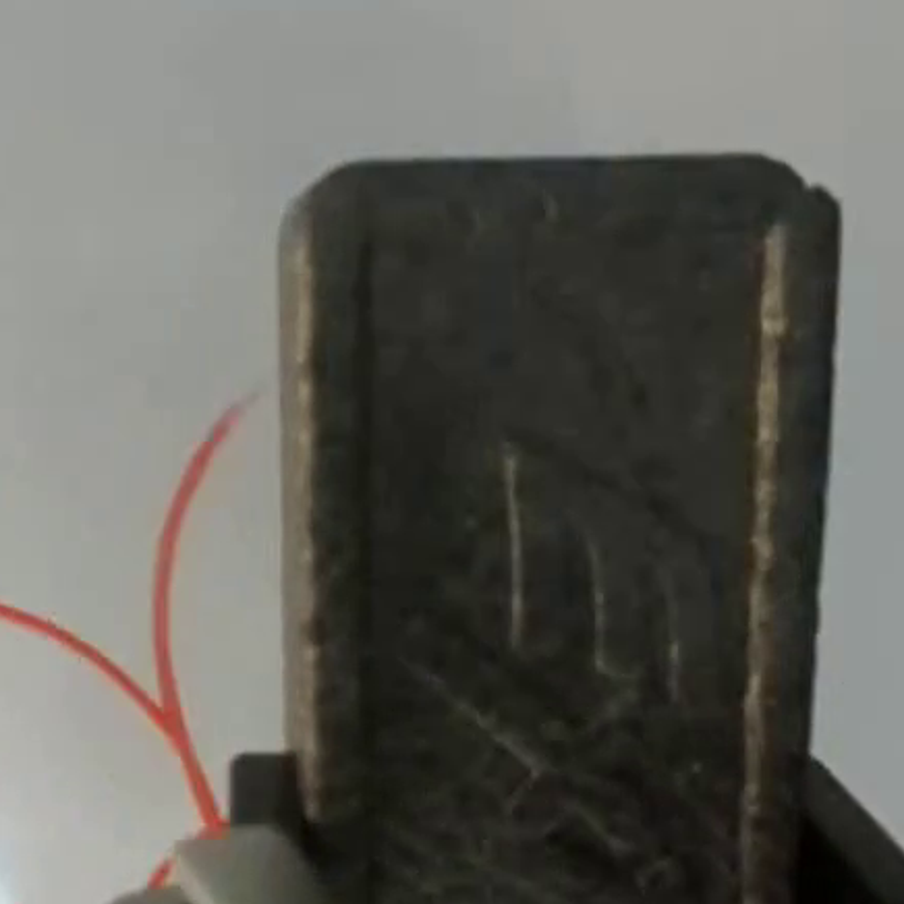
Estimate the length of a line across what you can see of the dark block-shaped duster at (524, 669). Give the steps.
Actual span ≈ 4.9 cm
Endpoints: (287, 669), (813, 669)
Span in pixels = 813 − 287 = 526 px
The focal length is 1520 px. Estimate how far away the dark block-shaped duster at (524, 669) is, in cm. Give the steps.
Depth = focal length × actual span / span in pixels = 1520 × 4.9 / 526 = 14.2 cm
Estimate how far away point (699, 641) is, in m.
0.141
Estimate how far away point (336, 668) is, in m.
0.141
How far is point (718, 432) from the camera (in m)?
0.138
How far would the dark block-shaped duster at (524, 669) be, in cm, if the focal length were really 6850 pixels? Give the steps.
Depth = focal length × actual span / span in pixels = 6850 × 4.9 / 526 = 63.8 cm
